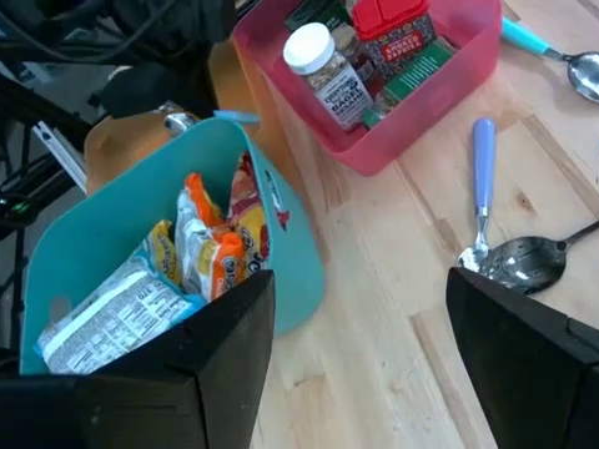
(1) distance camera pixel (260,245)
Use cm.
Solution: About 33.0 centimetres from the camera.
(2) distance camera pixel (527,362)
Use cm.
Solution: About 7.4 centimetres from the camera.
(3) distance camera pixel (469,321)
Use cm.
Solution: About 10.1 centimetres from the camera.
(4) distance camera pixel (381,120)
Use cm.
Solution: About 33.9 centimetres from the camera.
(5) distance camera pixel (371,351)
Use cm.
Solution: About 34.5 centimetres from the camera.
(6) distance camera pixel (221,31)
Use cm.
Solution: About 37.7 centimetres from the camera.
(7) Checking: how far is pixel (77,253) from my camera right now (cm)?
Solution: Roughly 44.9 centimetres.
